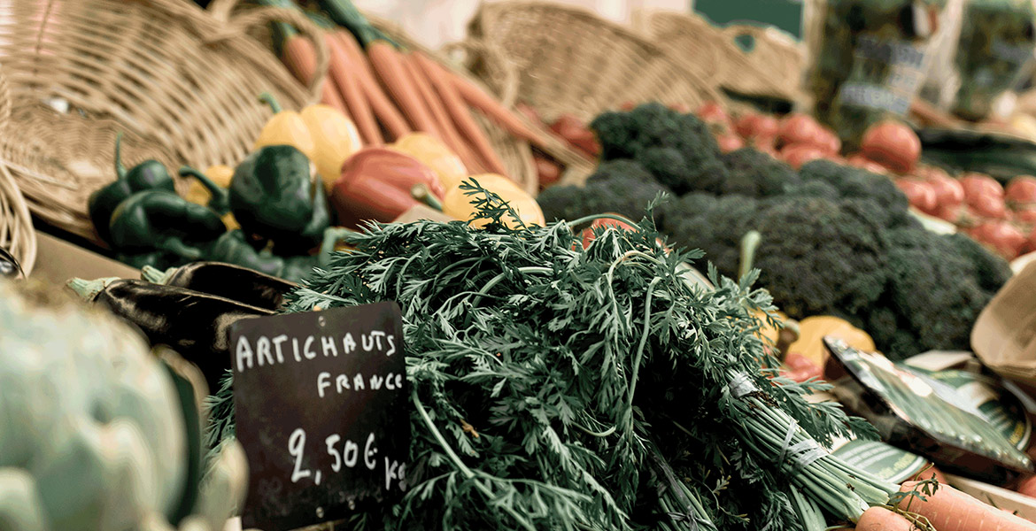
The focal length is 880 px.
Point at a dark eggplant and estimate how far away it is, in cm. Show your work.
Pixel: (174, 318)
Endpoints: (71, 280), (228, 339)
Span in pixels = √((228 − 71)² + (339 − 280)²) = 168 px
Physical span ≈ 12.6 cm
Distance from the camera = focal length × physical span / span in pixels = 880 × 12.6 / 168 = 66.0 cm
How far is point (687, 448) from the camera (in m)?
0.626
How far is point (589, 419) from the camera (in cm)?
56.8
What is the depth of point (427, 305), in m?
0.608
